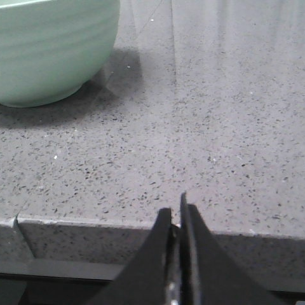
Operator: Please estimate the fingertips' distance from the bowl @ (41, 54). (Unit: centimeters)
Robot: 18.1 cm
